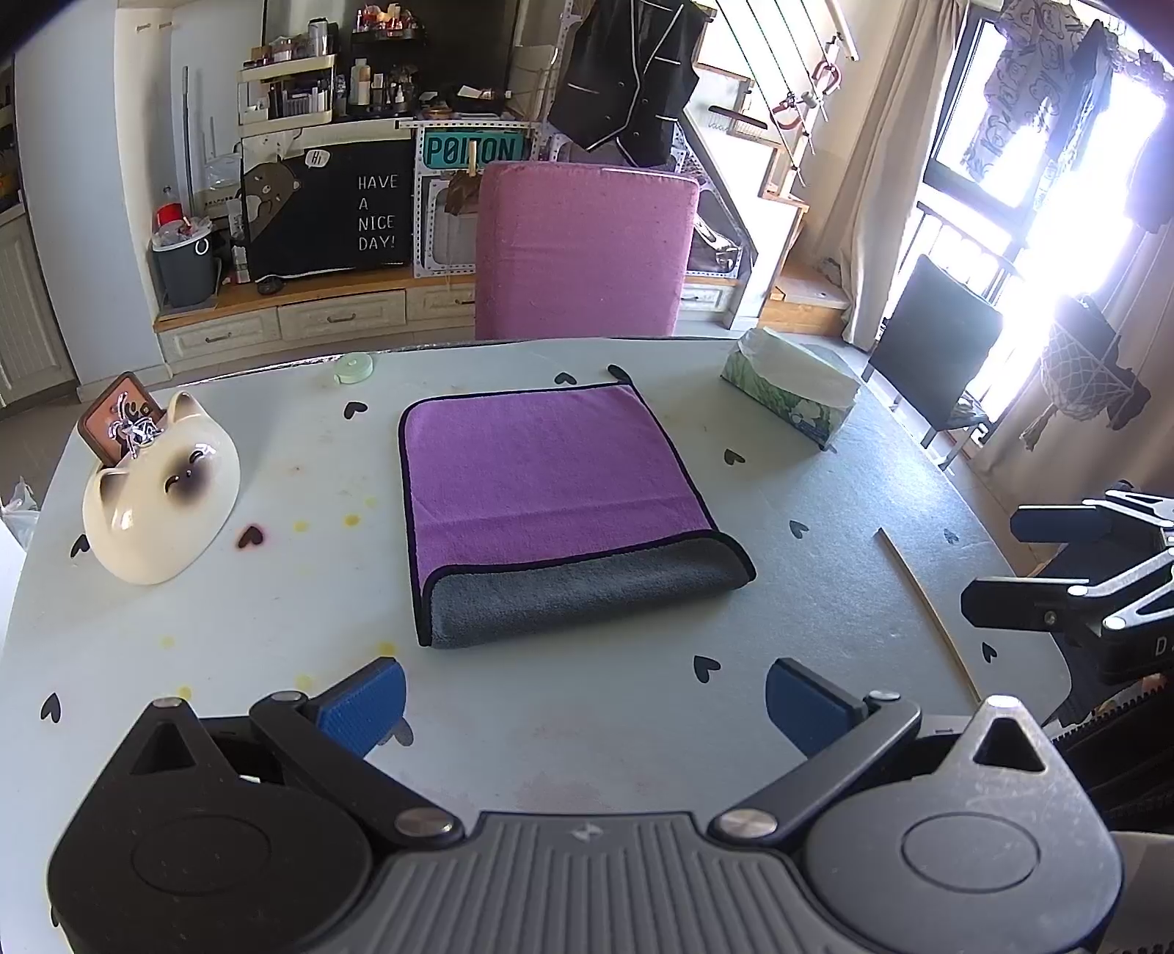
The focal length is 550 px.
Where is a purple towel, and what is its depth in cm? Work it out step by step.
Location: (552, 508)
Opposite edges: (407, 526), (698, 494)
Span in the image = sqrt((698 - 407)^2 + (526 - 494)^2) = 293 px
True span ≈ 29.6 cm
Distance = focal length * true span / span in the image = 550 * 29.6 / 293 = 55.6 cm
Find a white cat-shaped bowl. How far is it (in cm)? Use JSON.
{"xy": [152, 511], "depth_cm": 35.3}
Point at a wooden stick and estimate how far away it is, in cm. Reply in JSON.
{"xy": [882, 534], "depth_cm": 58.8}
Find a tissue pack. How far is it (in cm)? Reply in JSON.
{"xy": [805, 382], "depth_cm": 64.3}
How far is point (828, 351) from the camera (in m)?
0.87
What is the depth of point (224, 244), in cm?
152.9
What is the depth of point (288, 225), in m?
1.48
